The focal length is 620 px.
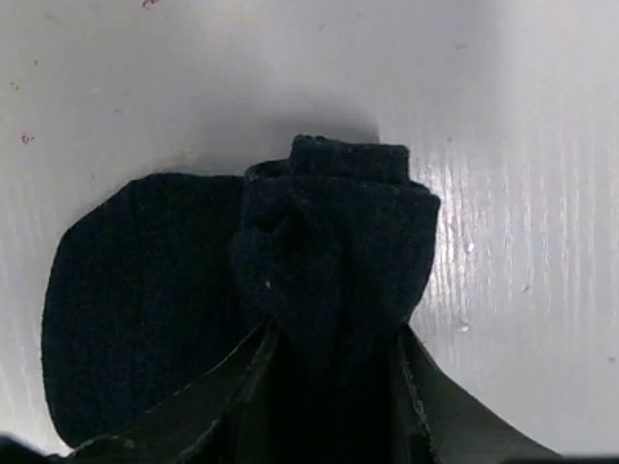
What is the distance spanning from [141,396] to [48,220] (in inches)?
1.90

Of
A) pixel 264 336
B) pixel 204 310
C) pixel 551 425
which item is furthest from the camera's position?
pixel 551 425

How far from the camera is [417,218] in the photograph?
0.430 ft

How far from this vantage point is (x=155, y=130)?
152 mm

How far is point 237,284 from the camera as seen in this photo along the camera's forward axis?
0.460ft

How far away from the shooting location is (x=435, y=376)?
10.3 cm

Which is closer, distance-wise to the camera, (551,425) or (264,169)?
(264,169)

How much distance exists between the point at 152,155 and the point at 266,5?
4.5 centimetres

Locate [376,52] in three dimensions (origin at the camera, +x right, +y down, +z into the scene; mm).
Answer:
(17, -44, 152)

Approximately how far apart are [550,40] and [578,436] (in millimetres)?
115

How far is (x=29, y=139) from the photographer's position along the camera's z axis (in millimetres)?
151

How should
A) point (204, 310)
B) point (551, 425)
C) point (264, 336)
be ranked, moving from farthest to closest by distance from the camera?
point (551, 425), point (204, 310), point (264, 336)

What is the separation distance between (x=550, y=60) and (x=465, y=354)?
0.268 feet

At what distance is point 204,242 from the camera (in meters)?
0.148

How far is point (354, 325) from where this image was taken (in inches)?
5.03

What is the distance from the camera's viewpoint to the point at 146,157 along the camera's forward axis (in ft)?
0.503

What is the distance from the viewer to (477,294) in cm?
16.6

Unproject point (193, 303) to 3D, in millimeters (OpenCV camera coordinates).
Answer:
(-27, 17, 148)

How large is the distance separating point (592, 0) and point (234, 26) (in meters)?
0.090

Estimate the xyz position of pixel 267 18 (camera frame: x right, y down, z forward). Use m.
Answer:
(-0.010, -0.050, 0.149)

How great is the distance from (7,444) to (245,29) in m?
0.127

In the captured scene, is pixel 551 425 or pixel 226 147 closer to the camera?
pixel 226 147

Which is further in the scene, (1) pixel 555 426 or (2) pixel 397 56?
(1) pixel 555 426
